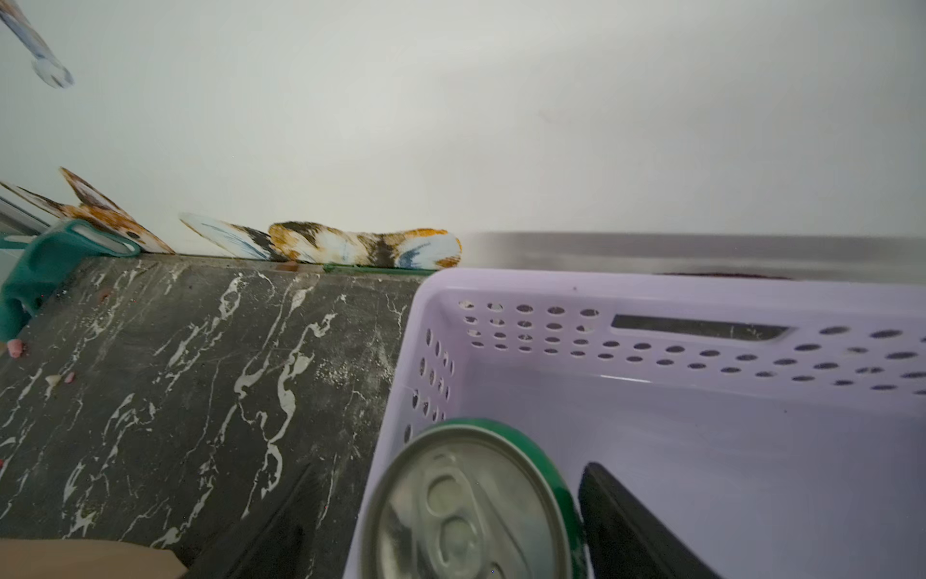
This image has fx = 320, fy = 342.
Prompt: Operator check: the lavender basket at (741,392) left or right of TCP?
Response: Right, no doubt.

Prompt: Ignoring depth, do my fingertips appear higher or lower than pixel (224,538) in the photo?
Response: The fingertips are higher in the photo.

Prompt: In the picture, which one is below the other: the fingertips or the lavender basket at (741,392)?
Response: In the picture, the fingertips are below the lavender basket at (741,392).

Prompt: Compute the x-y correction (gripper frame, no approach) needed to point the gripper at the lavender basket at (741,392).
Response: Move the gripper 16.3 cm right and 4.0 cm down.

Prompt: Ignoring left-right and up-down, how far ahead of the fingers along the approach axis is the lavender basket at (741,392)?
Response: Something like 7.8 cm.

